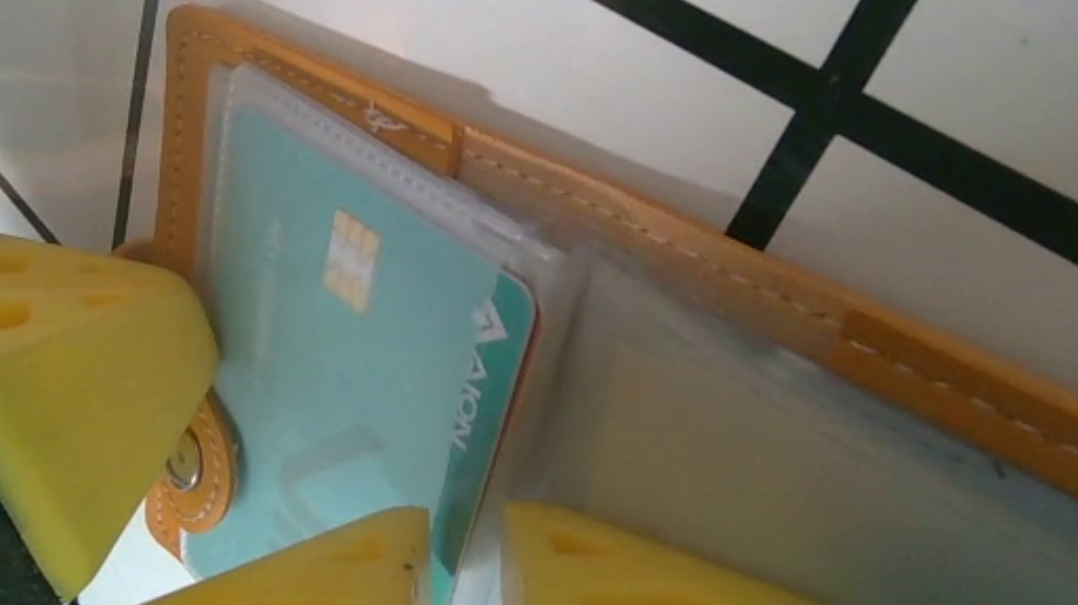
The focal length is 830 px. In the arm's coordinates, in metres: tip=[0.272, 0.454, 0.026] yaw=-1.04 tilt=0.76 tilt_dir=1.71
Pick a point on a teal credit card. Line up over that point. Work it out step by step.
Teal credit card: pixel (372, 335)
Going straight down, the gripper lands at: (480, 537)
Gap right in the picture ~ -0.016 m
Gap up in the picture ~ 0.021 m
Picture right, in the arm's axes = (cos(yaw), sin(yaw)) = (cos(-1.04), sin(-1.04)) = (0.506, -0.862)
Picture up, in the arm's axes = (-sin(yaw), cos(yaw)) = (0.862, 0.506)
Move = gap right * picture right + gap up * picture up = -0.016 * (0.506, -0.862) + 0.021 * (0.862, 0.506) = (0.010, 0.024) m
Goal = tip + move = (0.272, 0.454) + (0.010, 0.024) = (0.282, 0.478) m
Distance to move = sqrt(0.010**2 + 0.024**2) = 0.026 m
Lined up to begin with (within 0.02 m)? 0.026 >= 0.02, so no
